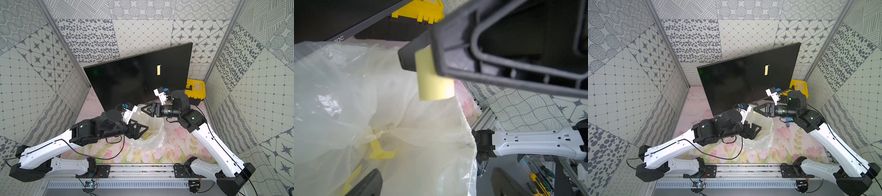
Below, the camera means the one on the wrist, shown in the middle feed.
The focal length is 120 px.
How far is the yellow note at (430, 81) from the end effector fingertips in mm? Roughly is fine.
71
